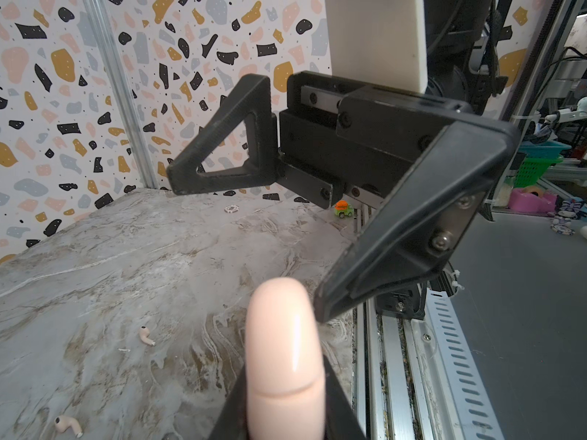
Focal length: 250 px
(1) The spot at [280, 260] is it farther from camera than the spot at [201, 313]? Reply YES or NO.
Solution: YES
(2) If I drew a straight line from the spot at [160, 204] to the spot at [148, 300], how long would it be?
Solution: 38.1 cm
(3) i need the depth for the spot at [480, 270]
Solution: 46.9 cm
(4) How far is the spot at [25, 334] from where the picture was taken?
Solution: 34.7 cm
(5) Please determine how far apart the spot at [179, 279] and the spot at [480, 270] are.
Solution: 55.8 cm
